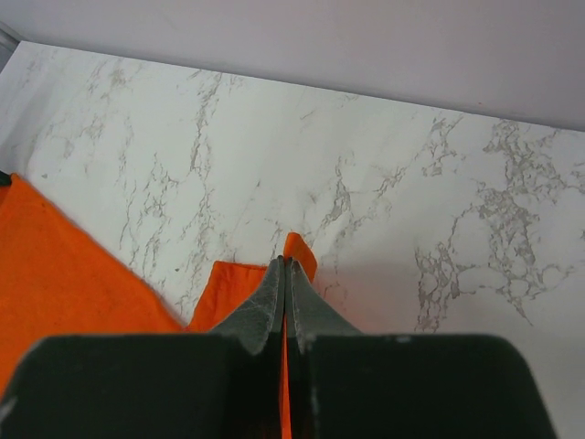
The surface at (276, 338) — depth?
[1] 3.7 centimetres [2] 7.5 centimetres
Answer: 2
Say how far the surface at (276, 338) is from the surface at (58, 246).
[1] 20.2 centimetres [2] 37.5 centimetres [3] 5.9 centimetres [4] 10.9 centimetres
Answer: 2
How far is it from the surface at (249, 152) over to the surface at (131, 175)?
[1] 20.2 centimetres [2] 13.8 centimetres
Answer: 2
Give me the range from the camera to the surface at (16, 353).
[1] 76.8 centimetres [2] 33.9 centimetres [3] 51.0 centimetres
Answer: 2
Does the surface at (58, 246) or the surface at (249, 152) sit farther from the camera?
[1] the surface at (249, 152) [2] the surface at (58, 246)
Answer: 2
